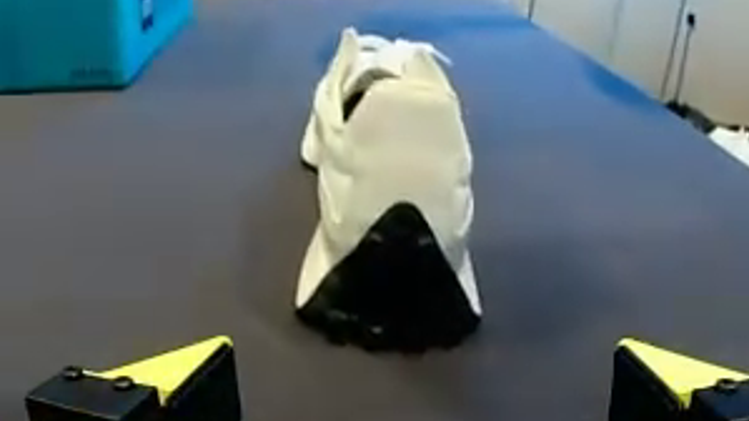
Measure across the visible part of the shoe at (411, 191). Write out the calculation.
True size ≈ 7.1 cm
Edge pixels: (317, 187), (472, 194)
Size in pixels = √((472 − 317)² + (194 − 187)²) = 155 px
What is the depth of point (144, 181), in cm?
34.9
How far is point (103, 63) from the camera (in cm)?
49.2
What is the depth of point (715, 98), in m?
2.539
